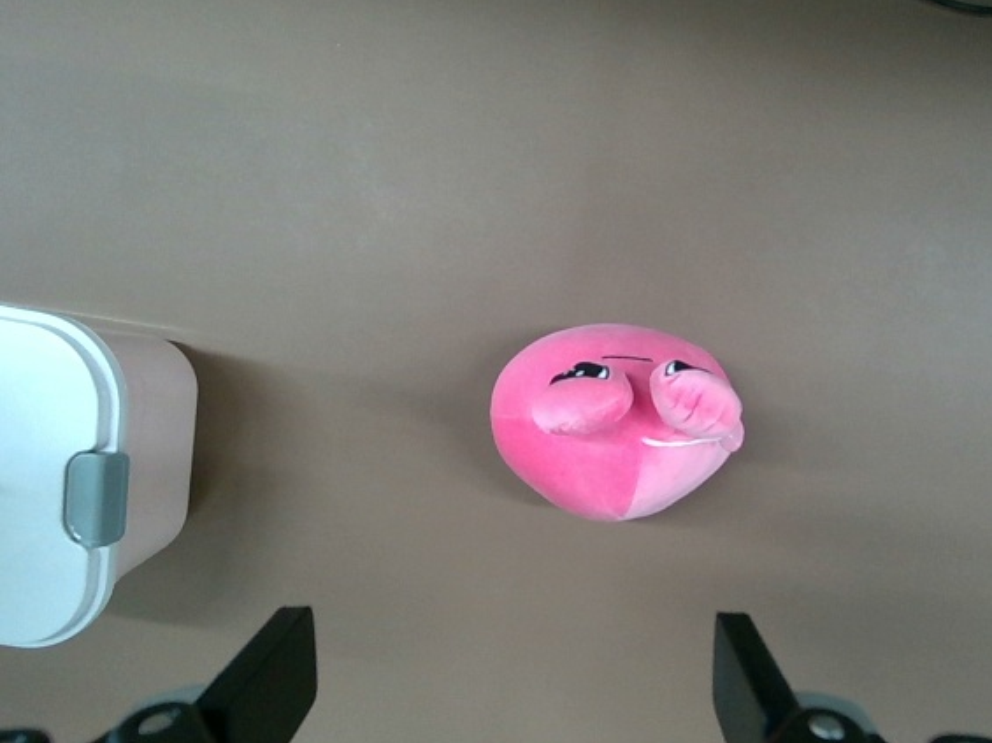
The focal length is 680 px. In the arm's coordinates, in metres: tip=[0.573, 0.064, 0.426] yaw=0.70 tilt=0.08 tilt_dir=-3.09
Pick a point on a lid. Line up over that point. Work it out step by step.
Lid: at (64, 462)
Spot straight below the gripper: (572, 444)
Gap right in the picture ≈ -0.338 m
Gap up in the picture ≈ -0.011 m
Picture right, in the arm's axes = (cos(yaw), sin(yaw)) = (cos(0.70), sin(0.70)) = (0.765, 0.644)
Picture up, in the arm's axes = (-sin(yaw), cos(yaw)) = (-0.644, 0.765)
Move = gap right · picture right + gap up · picture up = -0.338 · (0.765, 0.644) + (-0.011) · (-0.644, 0.765) = (-0.251, -0.226) m
Goal = tip + move = (0.573, 0.064) + (-0.251, -0.226) = (0.322, -0.162) m
Distance to move = √((-0.251)² + (-0.226)²) = 0.338 m
Already lined up (within 0.02 m)? 0.338 ≥ 0.02, so no
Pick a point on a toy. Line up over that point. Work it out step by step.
Toy: at (615, 415)
Spot straight below the gripper: (572, 444)
Gap right in the picture ≈ 0.027 m
Gap up in the picture ≈ 0.023 m
Picture right, in the arm's axes = (cos(yaw), sin(yaw)) = (cos(0.70), sin(0.70)) = (0.765, 0.644)
Picture up, in the arm's axes = (-sin(yaw), cos(yaw)) = (-0.644, 0.765)
Move = gap right · picture right + gap up · picture up = 0.027 · (0.765, 0.644) + 0.023 · (-0.644, 0.765) = (0.006, 0.035) m
Goal = tip + move = (0.573, 0.064) + (0.006, 0.035) = (0.579, 0.099) m
Distance to move = √(0.006² + 0.035²) = 0.036 m
Already lined up (within 0.02 m)? 0.036 ≥ 0.02, so no
